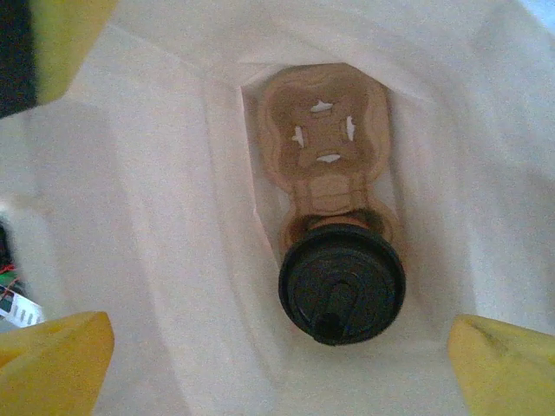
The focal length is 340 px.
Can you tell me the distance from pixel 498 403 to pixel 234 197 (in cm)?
19.4

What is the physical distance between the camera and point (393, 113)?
0.893 feet

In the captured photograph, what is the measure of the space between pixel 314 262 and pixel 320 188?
8.6 cm

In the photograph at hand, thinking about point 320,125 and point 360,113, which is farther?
point 320,125

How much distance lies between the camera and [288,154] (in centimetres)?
31.1

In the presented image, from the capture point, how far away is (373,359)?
227 millimetres

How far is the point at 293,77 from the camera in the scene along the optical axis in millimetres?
279

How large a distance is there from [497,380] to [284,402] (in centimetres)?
15.0

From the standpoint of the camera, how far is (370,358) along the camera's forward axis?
22.8cm

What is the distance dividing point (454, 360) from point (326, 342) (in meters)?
0.150

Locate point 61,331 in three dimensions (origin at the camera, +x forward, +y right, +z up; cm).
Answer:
(7.8, -4.9, -2.8)

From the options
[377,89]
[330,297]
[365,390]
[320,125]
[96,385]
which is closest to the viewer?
[96,385]

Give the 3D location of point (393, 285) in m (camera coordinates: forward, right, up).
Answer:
(0.221, 0.076, -0.050)

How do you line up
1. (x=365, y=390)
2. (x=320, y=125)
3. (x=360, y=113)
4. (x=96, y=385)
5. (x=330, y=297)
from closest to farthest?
1. (x=96, y=385)
2. (x=365, y=390)
3. (x=330, y=297)
4. (x=360, y=113)
5. (x=320, y=125)

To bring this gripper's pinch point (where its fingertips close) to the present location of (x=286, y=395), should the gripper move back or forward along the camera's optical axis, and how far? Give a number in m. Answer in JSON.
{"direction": "forward", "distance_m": 0.109}

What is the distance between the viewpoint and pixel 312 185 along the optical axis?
0.293 meters

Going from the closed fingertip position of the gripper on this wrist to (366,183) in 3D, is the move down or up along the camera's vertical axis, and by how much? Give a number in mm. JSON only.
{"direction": "up", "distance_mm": 54}

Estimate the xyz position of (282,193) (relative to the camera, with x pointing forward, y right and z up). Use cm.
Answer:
(33.4, 0.6, 1.4)

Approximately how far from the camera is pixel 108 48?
12.4cm

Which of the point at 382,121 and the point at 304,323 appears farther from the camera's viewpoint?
the point at 382,121

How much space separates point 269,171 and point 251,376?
16.6 centimetres

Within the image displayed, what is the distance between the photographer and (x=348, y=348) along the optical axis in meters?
0.241

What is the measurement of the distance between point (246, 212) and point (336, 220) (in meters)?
0.079

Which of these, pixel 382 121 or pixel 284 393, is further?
pixel 382 121

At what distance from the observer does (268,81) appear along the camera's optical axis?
0.913 ft

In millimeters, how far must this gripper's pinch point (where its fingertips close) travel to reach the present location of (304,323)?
148

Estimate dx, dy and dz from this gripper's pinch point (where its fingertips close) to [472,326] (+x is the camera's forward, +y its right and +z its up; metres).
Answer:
(-0.010, 0.047, 0.004)
